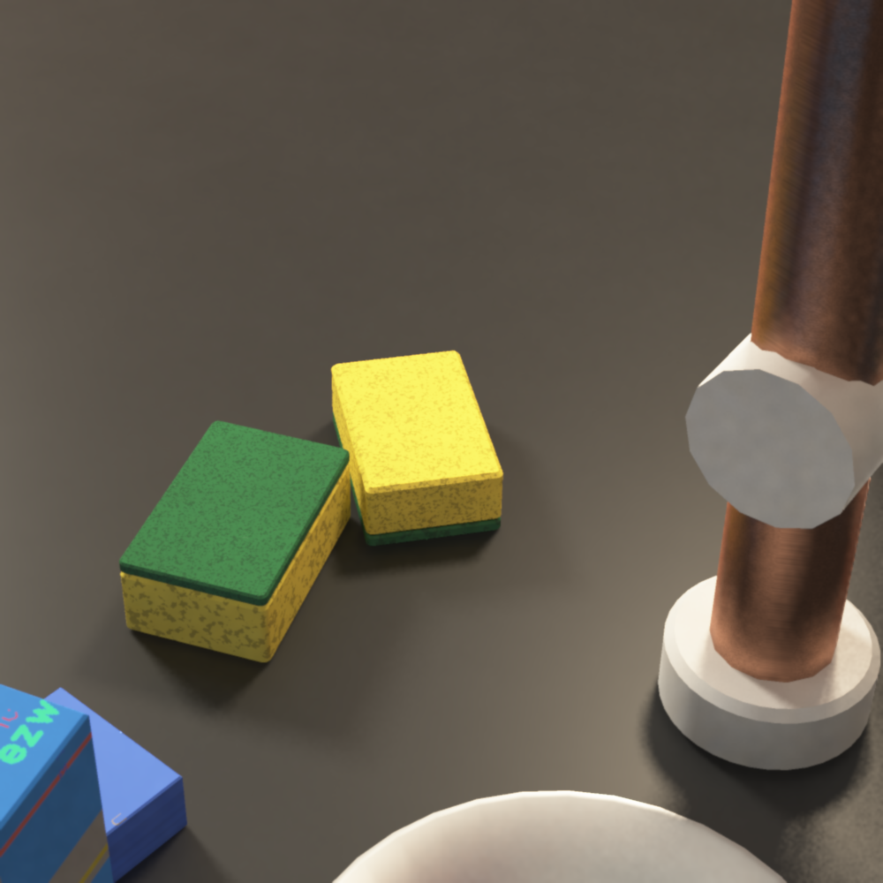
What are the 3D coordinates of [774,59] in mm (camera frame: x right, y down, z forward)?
(213, -244, 1246)

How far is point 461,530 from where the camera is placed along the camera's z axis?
88.6 cm

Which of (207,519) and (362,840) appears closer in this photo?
(362,840)

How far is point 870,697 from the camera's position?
78.1 centimetres

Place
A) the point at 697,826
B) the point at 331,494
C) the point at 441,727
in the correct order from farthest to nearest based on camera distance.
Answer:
the point at 331,494 > the point at 441,727 > the point at 697,826

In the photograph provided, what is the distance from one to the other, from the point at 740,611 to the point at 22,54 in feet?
2.255

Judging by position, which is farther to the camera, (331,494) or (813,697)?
(331,494)

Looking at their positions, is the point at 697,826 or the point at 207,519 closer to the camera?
the point at 697,826

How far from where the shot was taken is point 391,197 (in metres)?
1.111

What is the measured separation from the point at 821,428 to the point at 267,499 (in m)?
0.272

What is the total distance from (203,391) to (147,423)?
36 mm

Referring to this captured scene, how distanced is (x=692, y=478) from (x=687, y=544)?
0.155 feet

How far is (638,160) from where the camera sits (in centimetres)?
114.7

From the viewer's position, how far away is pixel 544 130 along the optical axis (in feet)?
3.847

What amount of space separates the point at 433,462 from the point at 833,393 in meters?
0.248

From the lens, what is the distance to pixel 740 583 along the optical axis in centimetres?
75.1

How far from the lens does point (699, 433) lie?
2.317 ft

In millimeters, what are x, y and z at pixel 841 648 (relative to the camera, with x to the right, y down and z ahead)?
(162, 84, 787)

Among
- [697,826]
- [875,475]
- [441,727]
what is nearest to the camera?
[697,826]

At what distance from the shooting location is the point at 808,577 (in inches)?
28.97

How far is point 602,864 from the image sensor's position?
0.730 metres

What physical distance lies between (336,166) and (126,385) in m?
0.232

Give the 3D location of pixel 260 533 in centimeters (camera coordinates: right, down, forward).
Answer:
(-7.7, 3.9, 82.8)
